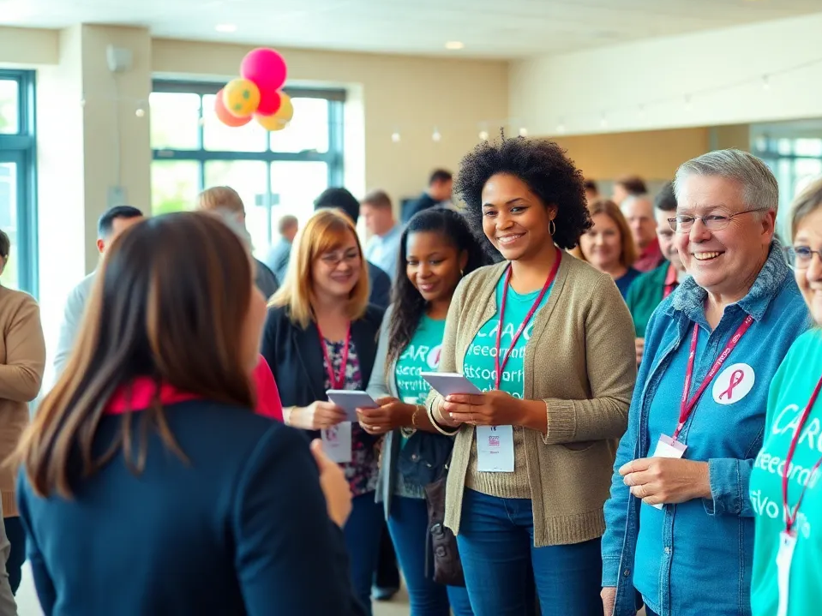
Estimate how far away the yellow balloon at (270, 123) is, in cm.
683.6
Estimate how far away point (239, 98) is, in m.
6.422
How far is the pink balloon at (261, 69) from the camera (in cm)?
660.2
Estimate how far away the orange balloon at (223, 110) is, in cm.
652.7
